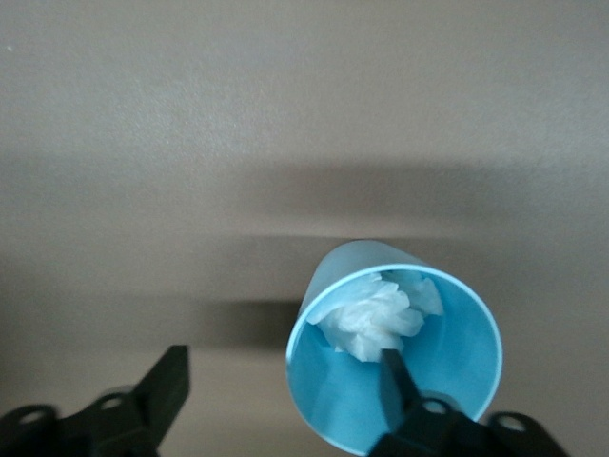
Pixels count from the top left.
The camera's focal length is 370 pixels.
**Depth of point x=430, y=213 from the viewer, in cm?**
That's 20.0cm.

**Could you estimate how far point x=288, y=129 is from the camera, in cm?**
Its depth is about 19.1cm.

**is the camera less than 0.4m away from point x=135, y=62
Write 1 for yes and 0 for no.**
1

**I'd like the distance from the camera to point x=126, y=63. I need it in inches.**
The camera is 7.2in from point x=126, y=63.

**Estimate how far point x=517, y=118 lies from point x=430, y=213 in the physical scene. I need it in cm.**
6.5cm

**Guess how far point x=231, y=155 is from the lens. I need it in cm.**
Approximately 19.4cm.

